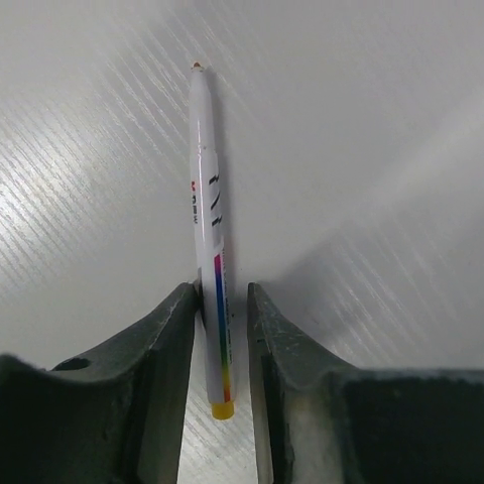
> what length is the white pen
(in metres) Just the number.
0.128
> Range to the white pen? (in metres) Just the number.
0.136
